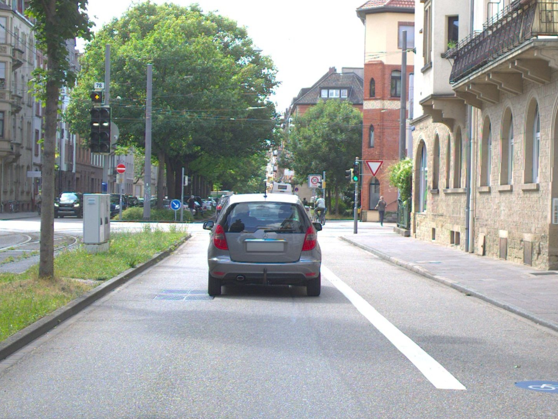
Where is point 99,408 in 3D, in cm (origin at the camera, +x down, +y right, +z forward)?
(138, -125, 935)

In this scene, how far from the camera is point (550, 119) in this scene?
3053 centimetres

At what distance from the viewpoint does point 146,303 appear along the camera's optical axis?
18.9 metres

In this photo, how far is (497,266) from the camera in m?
29.9

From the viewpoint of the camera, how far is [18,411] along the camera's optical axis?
9223 millimetres

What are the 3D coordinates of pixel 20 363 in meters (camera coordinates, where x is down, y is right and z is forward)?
(1.35, -2.29, 11.82)

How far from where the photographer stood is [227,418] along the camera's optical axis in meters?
8.96

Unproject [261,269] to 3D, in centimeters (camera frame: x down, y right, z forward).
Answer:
(88, -25, 1980)

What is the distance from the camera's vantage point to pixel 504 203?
3470 centimetres

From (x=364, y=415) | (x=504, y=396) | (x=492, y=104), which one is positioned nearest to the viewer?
(x=364, y=415)

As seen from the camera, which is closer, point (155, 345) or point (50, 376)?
point (50, 376)

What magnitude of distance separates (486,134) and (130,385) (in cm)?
2795

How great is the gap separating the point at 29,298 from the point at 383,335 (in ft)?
16.8

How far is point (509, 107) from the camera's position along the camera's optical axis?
34.1 meters

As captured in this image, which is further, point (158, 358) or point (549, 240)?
point (549, 240)

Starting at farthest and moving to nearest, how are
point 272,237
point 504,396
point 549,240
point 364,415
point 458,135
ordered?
point 458,135 > point 549,240 > point 272,237 > point 504,396 > point 364,415

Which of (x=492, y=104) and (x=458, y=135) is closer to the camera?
(x=492, y=104)

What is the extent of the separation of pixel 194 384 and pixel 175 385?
20 cm

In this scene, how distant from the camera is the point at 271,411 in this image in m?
9.25

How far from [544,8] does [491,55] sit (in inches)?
223

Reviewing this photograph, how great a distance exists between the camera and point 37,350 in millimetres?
13018

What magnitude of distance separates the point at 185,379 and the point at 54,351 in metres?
2.47

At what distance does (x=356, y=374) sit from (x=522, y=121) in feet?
76.3
